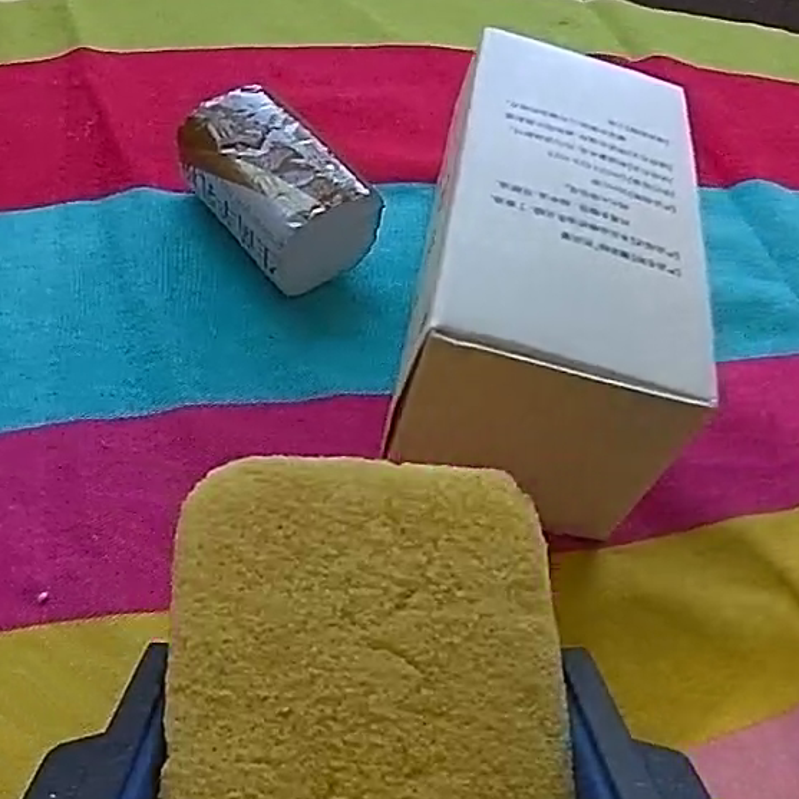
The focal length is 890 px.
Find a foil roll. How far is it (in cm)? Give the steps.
Position in the image: (280, 188)
Opposite edges: (227, 230), (323, 144)
Apparent span = sqrt((323 - 227)**2 + (230 - 144)**2) = 129 px
Physical span ~ 2.9 cm
Distance from the camera = focal length * physical span / apparent span = 890 * 2.9 / 129 = 20.0 cm
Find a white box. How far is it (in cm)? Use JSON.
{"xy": [564, 263], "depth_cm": 14.7}
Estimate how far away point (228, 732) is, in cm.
9.6
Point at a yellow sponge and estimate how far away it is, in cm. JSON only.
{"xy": [365, 720], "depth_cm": 9.8}
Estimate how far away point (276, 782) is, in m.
0.093
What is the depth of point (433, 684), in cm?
10.0
